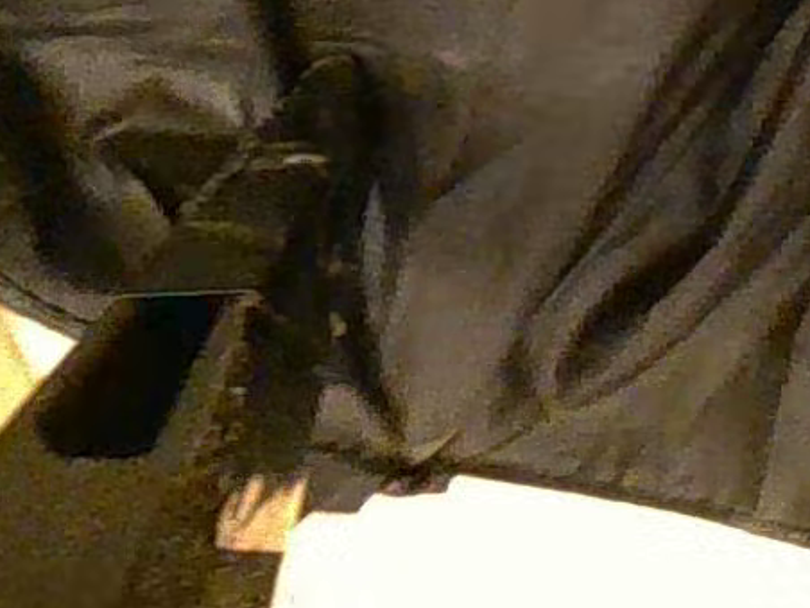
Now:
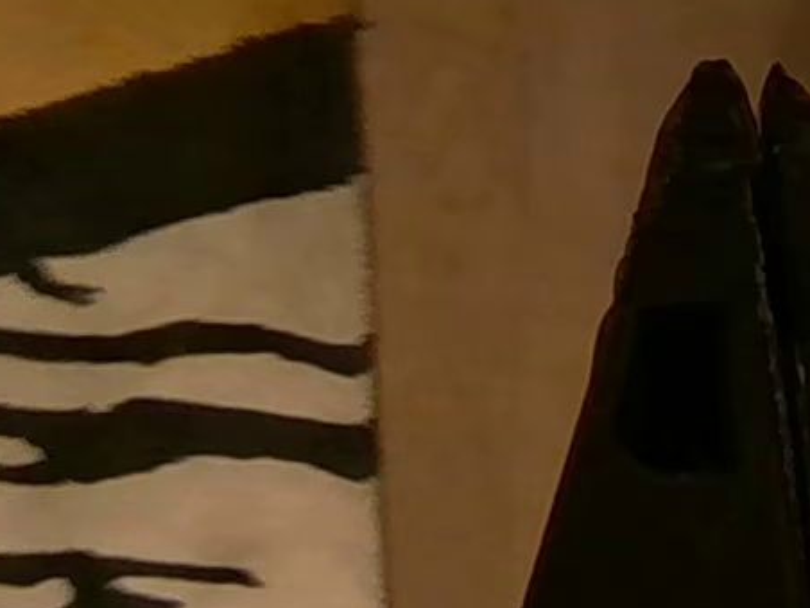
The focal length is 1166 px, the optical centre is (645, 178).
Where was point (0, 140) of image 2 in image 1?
out of view
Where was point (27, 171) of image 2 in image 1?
out of view
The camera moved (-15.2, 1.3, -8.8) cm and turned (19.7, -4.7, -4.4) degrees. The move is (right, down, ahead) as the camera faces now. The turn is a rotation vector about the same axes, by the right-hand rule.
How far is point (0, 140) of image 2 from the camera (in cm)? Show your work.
Same point in image 1: out of view, so can't triangulate
Depth ≈ 61.7 cm
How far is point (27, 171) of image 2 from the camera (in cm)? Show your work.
Same point in image 1: out of view, so can't triangulate
Depth ≈ 62.5 cm
